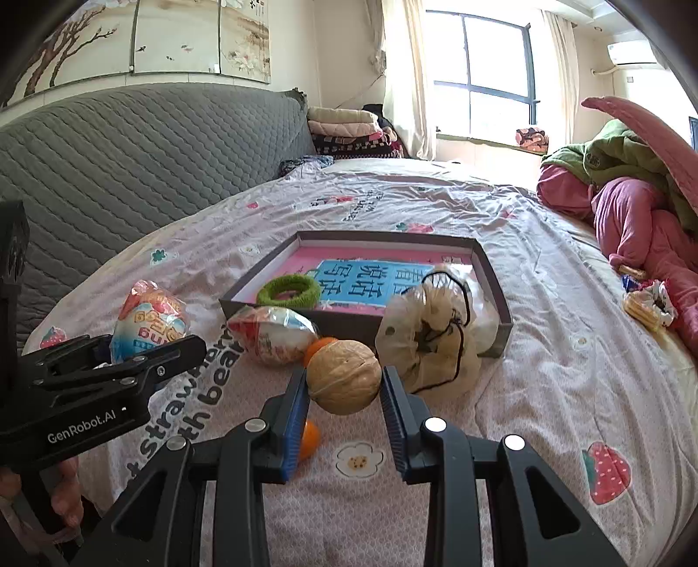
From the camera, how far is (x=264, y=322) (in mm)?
211

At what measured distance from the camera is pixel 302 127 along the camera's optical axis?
1517mm

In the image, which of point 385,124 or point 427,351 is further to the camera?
point 385,124

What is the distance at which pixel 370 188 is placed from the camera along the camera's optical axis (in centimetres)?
77.0

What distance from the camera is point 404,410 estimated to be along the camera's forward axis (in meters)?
0.086

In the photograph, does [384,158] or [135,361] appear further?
[384,158]

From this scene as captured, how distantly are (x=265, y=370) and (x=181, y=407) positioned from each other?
88 millimetres

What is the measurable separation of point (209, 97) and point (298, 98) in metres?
0.986

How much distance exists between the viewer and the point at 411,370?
7.46 inches

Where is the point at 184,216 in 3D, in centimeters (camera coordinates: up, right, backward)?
(30.5, -55.6, -76.4)

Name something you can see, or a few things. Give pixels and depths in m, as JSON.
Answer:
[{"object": "walnut", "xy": [343, 375], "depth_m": 0.102}, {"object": "cream drawstring pouch", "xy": [429, 334], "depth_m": 0.198}]

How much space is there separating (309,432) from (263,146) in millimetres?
1393

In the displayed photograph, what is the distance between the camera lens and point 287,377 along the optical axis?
0.217m

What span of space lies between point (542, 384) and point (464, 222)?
0.442 metres

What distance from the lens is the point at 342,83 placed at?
2087 mm

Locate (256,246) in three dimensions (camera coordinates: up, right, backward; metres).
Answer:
(0.105, -0.160, -0.451)

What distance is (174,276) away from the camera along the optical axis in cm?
39.9

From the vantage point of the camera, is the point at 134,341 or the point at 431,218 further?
the point at 431,218
